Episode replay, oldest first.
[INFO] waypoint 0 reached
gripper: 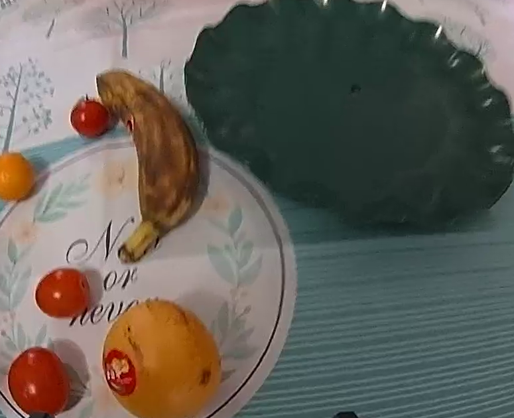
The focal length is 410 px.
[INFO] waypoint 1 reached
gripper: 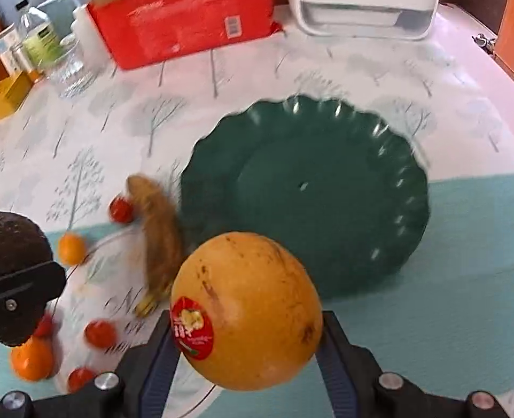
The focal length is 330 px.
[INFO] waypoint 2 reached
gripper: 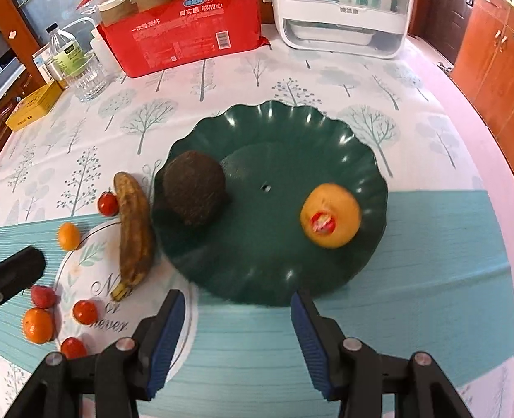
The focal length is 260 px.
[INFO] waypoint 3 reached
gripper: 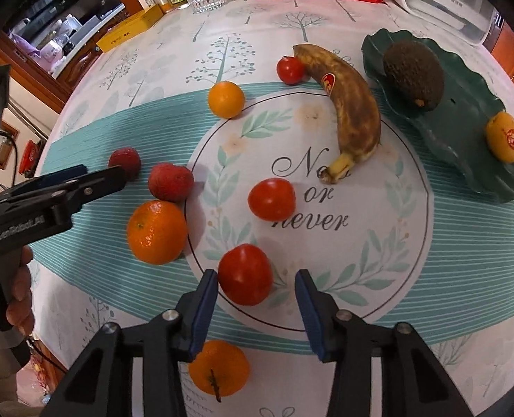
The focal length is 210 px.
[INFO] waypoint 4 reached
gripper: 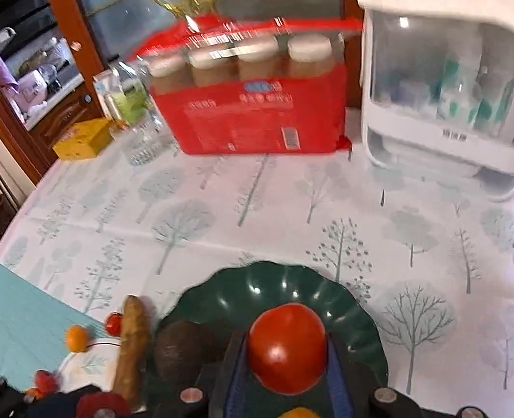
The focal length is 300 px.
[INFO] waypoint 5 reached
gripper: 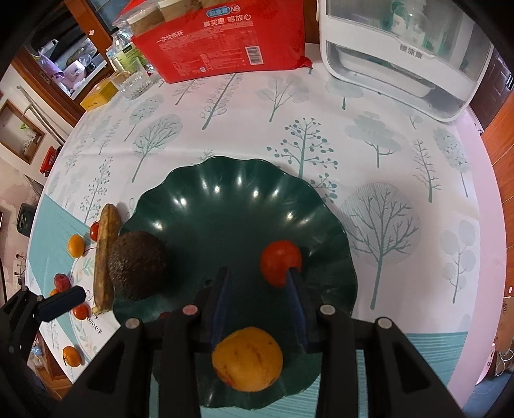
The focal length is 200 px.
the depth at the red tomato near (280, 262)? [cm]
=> Somewhere near 14.4 centimetres.
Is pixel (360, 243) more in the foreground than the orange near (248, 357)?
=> nope
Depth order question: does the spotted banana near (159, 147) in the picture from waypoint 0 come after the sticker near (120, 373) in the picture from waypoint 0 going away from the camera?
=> yep
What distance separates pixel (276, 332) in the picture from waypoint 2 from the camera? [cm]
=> 20.4 centimetres from the camera.
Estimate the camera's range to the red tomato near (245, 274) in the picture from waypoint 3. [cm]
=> 11.4 centimetres.
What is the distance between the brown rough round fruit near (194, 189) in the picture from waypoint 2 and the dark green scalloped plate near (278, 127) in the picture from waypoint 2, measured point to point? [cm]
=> Roughly 13.9 centimetres.
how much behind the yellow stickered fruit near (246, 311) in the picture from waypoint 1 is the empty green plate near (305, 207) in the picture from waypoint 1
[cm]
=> Something like 22.0 centimetres.
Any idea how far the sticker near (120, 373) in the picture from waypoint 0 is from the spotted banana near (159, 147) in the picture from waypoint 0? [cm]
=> I'd say 12.8 centimetres.
